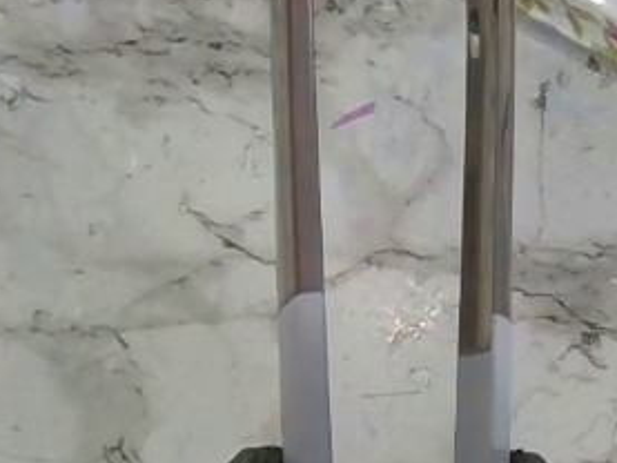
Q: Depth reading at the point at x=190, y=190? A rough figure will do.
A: 25 centimeters.
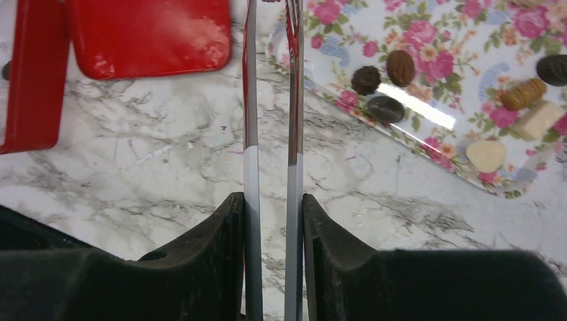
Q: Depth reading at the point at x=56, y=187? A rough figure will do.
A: 37 centimeters.
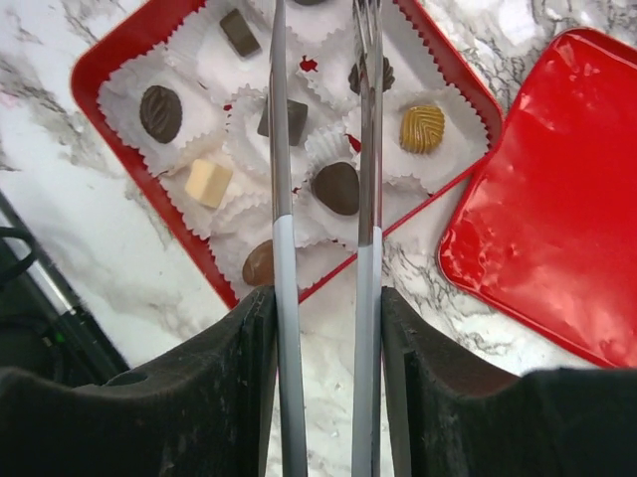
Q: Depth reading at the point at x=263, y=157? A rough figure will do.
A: 28 centimeters.
